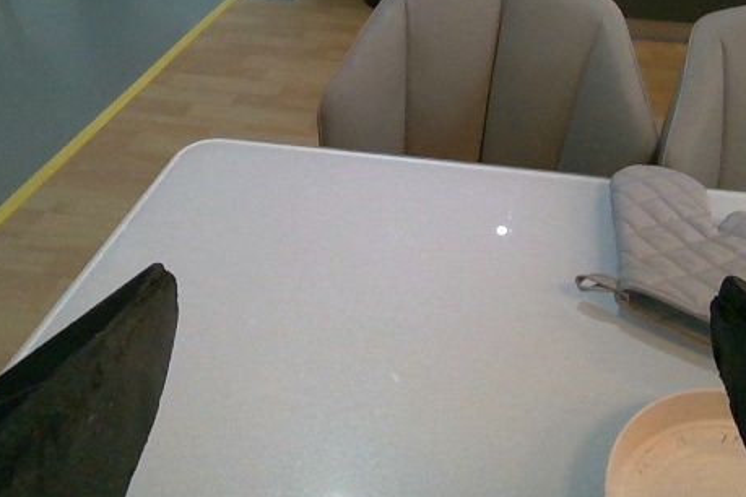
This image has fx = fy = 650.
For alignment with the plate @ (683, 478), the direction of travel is right.
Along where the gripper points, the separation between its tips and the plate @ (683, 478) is 18.8 centimetres.
